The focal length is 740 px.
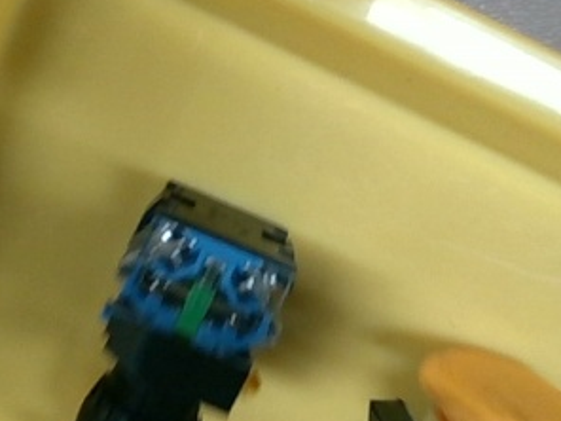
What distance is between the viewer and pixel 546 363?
7.68 inches

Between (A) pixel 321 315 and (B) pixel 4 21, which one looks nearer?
(B) pixel 4 21

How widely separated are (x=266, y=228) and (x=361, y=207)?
0.02 m

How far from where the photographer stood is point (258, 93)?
0.17 metres

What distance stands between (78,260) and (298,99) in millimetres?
68

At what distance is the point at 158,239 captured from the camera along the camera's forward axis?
0.15 meters

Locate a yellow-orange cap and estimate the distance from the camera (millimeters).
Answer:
(510, 406), 174 millimeters

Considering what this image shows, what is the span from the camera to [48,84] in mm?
170

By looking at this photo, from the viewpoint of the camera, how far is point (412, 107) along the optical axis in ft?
0.56

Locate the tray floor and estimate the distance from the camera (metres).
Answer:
(27, 165), 0.175 metres

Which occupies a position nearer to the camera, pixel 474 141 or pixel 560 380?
pixel 474 141

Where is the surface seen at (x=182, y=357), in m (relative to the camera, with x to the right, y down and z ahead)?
(-0.021, 0.031, 0.157)

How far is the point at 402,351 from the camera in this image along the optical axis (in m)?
0.19

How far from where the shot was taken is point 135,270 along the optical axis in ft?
0.50

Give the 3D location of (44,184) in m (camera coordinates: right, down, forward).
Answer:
(-0.059, -0.006, 0.177)

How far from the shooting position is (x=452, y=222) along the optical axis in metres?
0.18

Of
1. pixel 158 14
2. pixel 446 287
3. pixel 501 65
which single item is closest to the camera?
pixel 501 65

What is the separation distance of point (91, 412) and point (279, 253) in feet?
0.18

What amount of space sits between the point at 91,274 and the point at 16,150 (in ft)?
0.12
